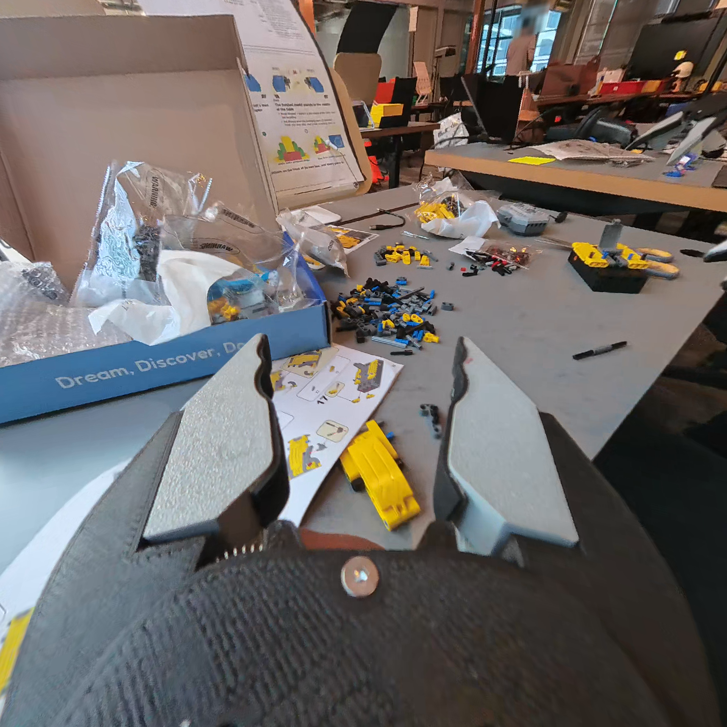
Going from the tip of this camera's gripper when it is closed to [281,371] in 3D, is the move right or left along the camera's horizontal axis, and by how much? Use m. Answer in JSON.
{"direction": "left", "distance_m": 0.082}

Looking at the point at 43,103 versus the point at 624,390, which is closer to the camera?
the point at 624,390

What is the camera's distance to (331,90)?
23.20 inches

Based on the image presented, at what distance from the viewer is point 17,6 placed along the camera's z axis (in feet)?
1.463

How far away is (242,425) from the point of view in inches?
3.27

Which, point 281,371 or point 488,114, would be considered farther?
point 488,114

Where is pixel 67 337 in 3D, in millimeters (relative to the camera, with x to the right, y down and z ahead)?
(-289, -25, 298)

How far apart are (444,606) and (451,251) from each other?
556mm

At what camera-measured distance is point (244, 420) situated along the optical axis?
0.278 ft

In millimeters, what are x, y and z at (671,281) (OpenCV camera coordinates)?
(437, -116, 432)

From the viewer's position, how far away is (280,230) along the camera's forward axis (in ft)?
1.513

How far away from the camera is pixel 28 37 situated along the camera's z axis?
34.3 cm

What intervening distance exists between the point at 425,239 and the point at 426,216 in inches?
2.37

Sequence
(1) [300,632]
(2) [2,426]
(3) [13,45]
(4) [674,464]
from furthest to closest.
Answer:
(3) [13,45] → (4) [674,464] → (2) [2,426] → (1) [300,632]

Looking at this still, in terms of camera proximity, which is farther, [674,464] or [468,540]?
[674,464]

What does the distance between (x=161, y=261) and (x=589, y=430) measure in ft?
1.119

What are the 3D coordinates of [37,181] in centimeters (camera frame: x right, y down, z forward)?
(-40.9, -22.9, 38.2)

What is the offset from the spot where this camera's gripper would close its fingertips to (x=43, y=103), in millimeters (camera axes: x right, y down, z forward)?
(-396, -308, 226)

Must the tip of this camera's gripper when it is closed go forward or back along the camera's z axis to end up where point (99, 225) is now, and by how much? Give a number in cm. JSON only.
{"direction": "forward", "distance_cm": 23.7}

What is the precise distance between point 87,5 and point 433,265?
688 millimetres

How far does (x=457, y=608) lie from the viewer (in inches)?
1.82

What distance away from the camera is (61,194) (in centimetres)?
38.9

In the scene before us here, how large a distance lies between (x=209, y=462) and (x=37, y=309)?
0.419 meters

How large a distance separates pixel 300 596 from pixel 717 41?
801.1 centimetres

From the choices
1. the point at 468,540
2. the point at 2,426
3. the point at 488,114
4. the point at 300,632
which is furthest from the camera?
the point at 488,114

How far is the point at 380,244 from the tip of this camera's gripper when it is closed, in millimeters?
465

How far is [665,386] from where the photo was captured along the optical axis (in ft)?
3.901
